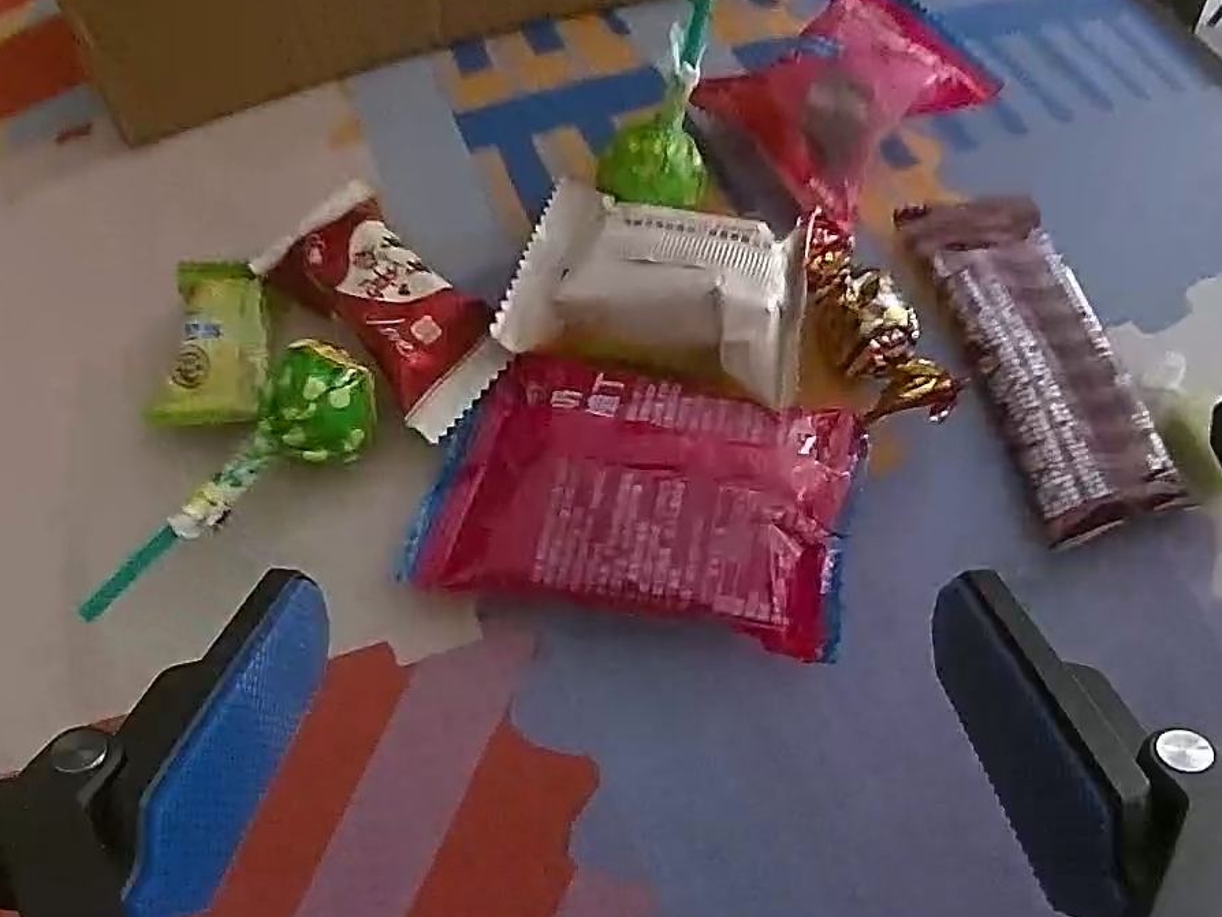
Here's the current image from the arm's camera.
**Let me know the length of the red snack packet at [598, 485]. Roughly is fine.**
About 8 cm.

